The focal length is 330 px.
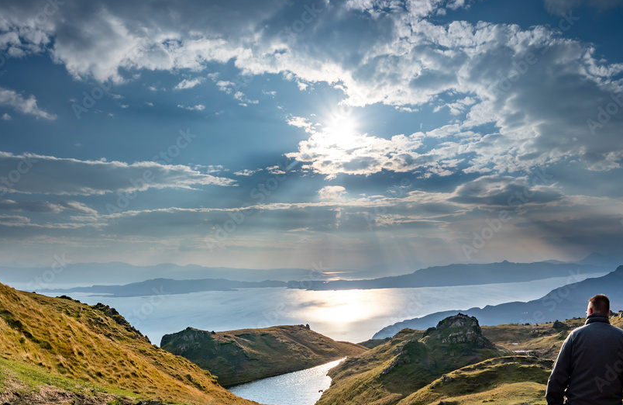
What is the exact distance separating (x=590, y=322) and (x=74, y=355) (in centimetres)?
5467

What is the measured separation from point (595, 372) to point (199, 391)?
2888 inches

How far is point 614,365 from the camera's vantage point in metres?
8.90

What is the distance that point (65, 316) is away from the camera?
59554 mm

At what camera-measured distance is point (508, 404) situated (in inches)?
2233

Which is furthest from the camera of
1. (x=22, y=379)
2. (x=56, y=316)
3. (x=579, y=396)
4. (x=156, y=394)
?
(x=56, y=316)

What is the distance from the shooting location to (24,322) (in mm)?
40485

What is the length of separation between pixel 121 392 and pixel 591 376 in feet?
135

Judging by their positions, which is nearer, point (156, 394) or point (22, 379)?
point (22, 379)

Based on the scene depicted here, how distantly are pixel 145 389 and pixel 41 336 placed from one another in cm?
1581

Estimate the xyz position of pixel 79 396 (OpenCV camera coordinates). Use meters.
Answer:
(-17.67, 14.67, 25.89)

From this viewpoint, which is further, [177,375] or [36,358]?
[177,375]

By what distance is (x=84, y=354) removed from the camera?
4723cm

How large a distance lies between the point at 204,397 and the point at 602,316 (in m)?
64.3

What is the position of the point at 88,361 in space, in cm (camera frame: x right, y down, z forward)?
(-3011, 2141, 4582)

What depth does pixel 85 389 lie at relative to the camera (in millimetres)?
28236

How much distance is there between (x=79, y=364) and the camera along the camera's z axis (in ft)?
141

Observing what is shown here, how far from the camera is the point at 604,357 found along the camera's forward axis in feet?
29.6

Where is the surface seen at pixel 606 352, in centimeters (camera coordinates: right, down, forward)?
(834, 418, 904)

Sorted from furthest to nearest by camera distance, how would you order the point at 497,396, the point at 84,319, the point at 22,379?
1. the point at 84,319
2. the point at 497,396
3. the point at 22,379

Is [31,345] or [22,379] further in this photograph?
[31,345]

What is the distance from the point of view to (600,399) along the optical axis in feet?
29.4

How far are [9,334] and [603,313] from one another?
4947cm
